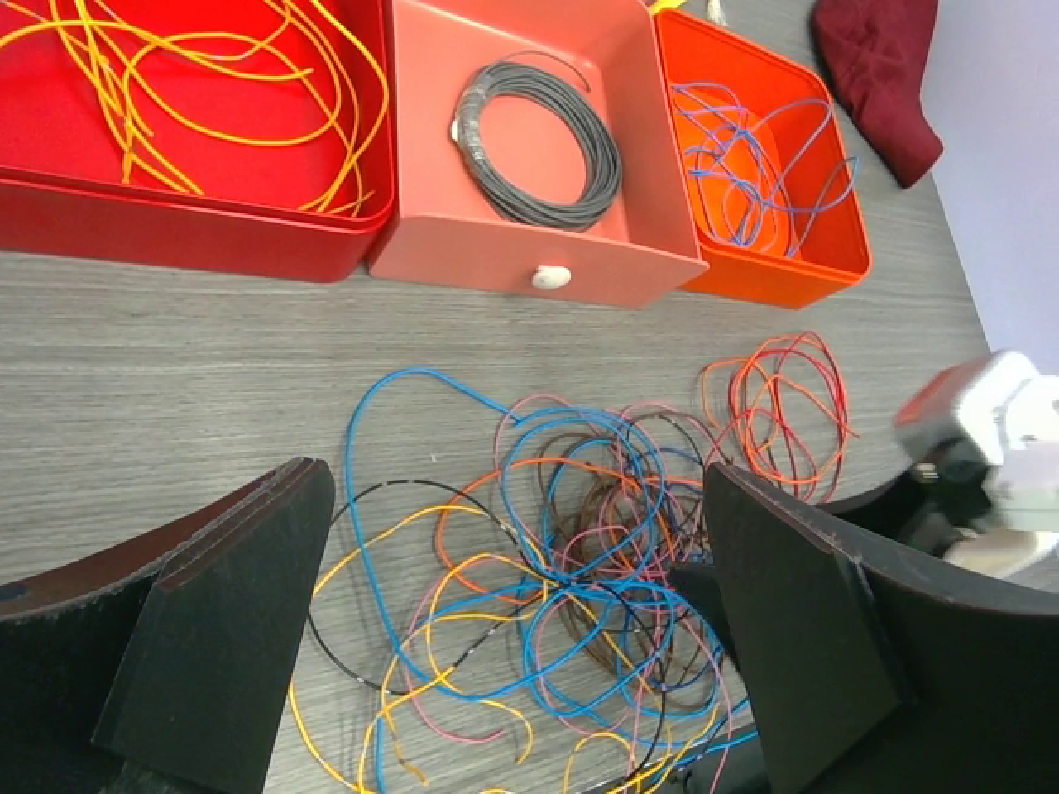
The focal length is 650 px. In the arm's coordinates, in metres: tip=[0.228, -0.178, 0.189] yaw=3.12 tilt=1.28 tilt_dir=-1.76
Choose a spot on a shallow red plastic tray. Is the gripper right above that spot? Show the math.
Shallow red plastic tray: pixel (68, 205)
Spot straight below the gripper: (327, 560)
Gap right in the image: about -0.119 m
Gap up in the image: about 0.116 m
Image right, in the arm's axes = (cos(yaw), sin(yaw)) = (cos(3.12), sin(3.12)) = (-1.000, 0.022)
Image up, in the arm's axes = (-sin(yaw), cos(yaw)) = (-0.022, -1.000)
Move = gap right * image right + gap up * image up = -0.119 * (-1.000, 0.022) + 0.116 * (-0.022, -1.000) = (0.116, -0.119) m
Goal = tip + move = (0.228, -0.178) + (0.116, -0.119) = (0.344, -0.297) m
Length of the move = sqrt(0.116^2 + (-0.119)^2) = 0.166 m
Lined up (within 0.02 m)? 0.166 >= 0.02, so no
